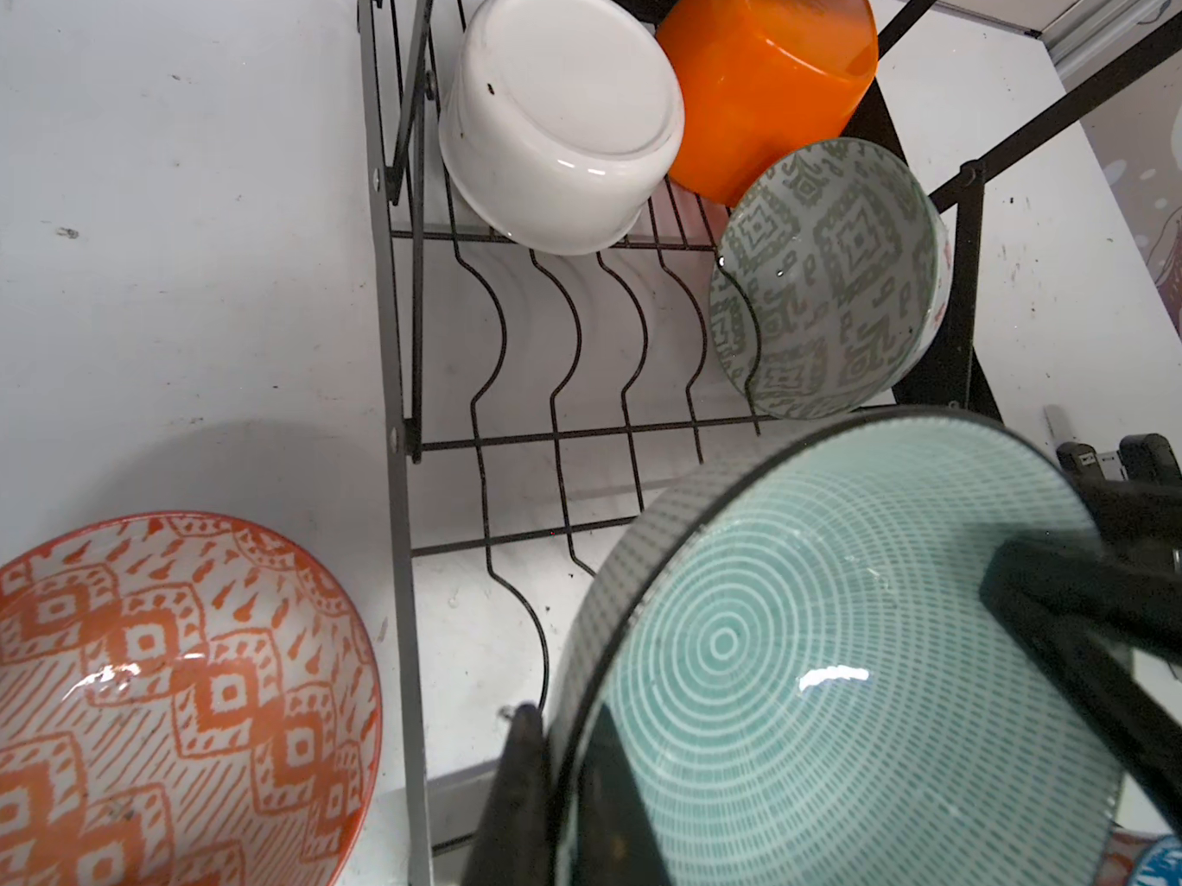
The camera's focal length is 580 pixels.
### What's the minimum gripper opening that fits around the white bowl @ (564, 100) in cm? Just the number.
9.4

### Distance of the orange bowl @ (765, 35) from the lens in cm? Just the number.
25.9

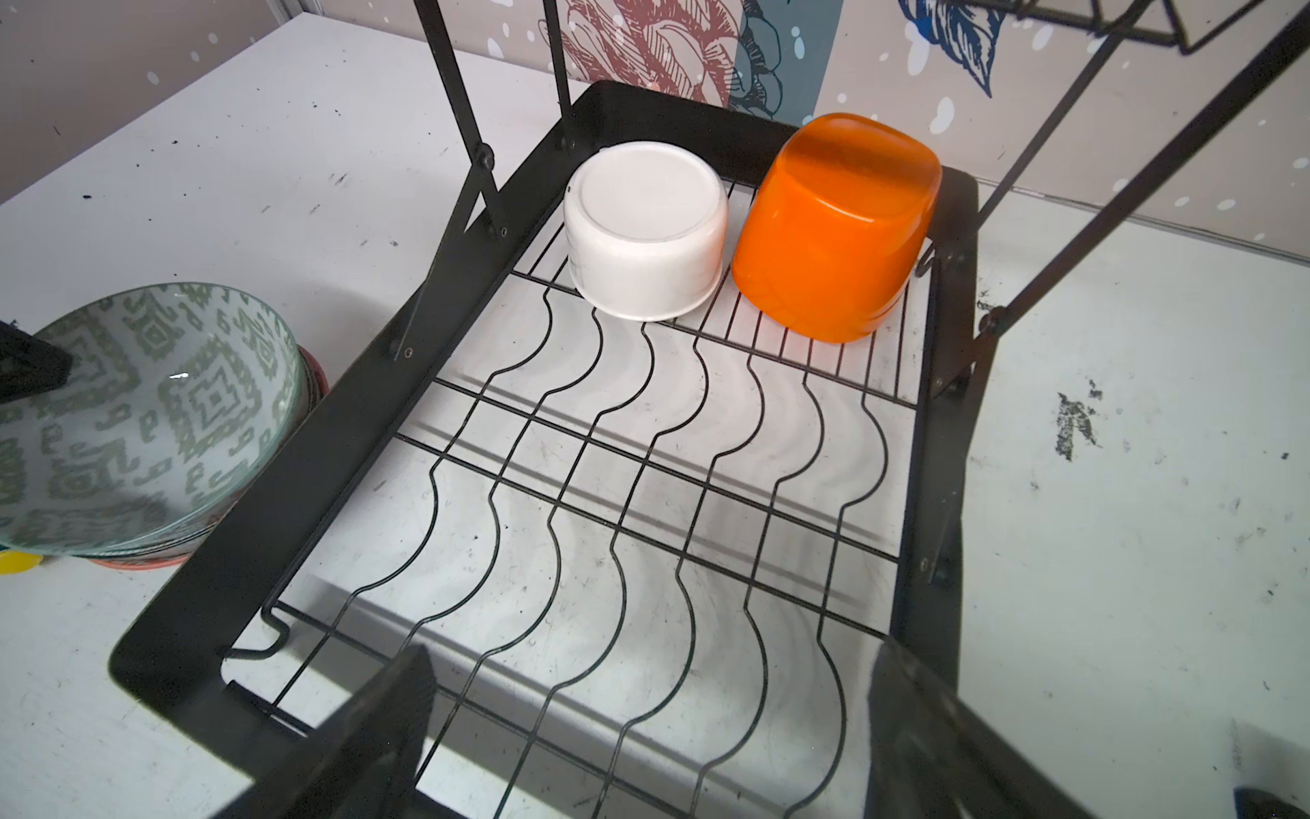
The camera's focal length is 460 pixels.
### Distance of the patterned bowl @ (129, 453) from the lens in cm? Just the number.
22.8

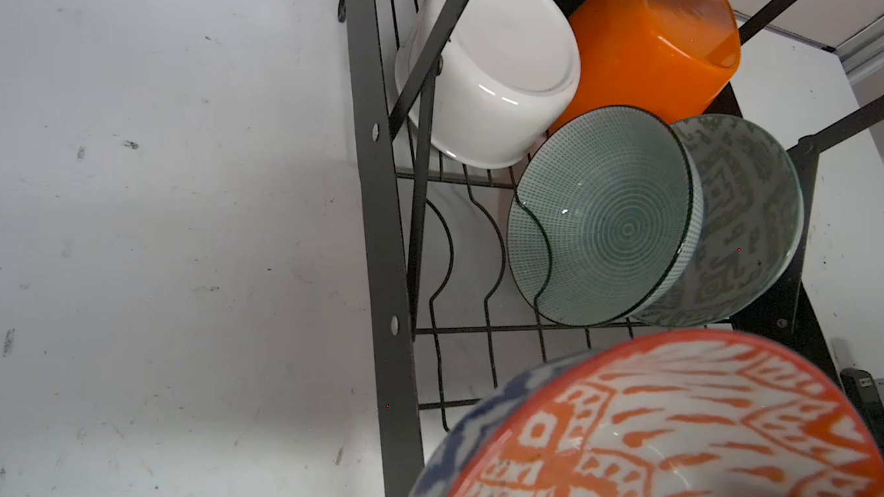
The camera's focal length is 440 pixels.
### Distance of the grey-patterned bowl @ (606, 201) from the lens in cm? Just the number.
24.6

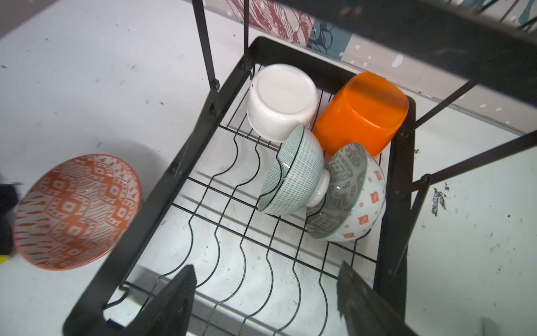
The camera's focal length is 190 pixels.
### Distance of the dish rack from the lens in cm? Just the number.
23.3

